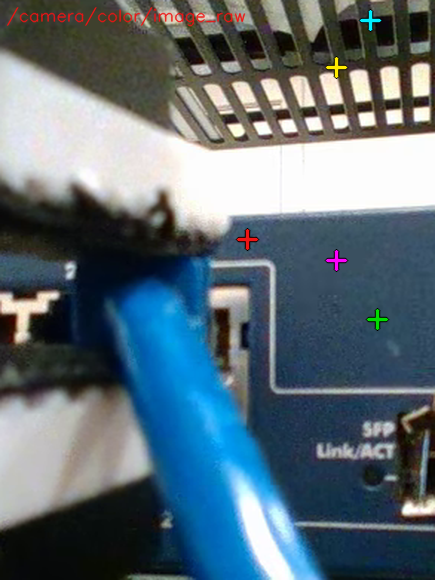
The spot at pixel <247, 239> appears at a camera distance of 117 mm.
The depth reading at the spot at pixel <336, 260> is 113 mm.
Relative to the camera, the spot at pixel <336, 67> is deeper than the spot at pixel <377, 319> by 322 mm.
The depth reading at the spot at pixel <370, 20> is 386 mm.
